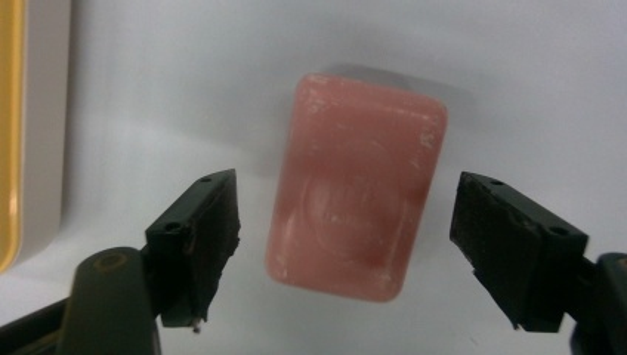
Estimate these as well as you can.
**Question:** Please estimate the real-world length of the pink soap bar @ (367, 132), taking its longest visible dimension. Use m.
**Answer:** ~0.073 meters.

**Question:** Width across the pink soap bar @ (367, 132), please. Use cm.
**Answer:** ~5.0 centimeters.

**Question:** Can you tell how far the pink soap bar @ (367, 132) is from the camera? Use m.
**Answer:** ~0.104 meters.

